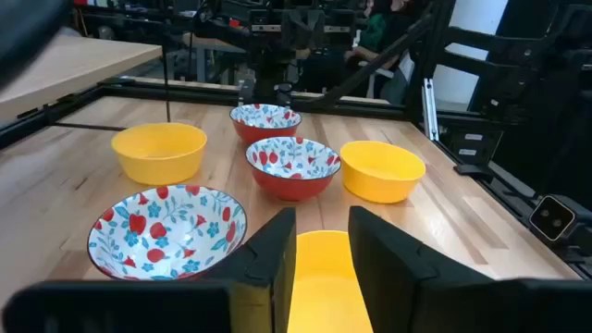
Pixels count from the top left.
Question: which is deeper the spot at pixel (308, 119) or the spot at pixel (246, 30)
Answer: The spot at pixel (308, 119)

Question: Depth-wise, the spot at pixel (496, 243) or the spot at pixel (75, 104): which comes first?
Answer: The spot at pixel (496, 243)

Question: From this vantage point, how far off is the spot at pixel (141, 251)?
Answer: 0.266 metres

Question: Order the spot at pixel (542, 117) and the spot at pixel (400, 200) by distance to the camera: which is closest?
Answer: The spot at pixel (400, 200)

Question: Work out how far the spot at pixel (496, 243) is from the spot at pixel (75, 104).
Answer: 0.752 metres

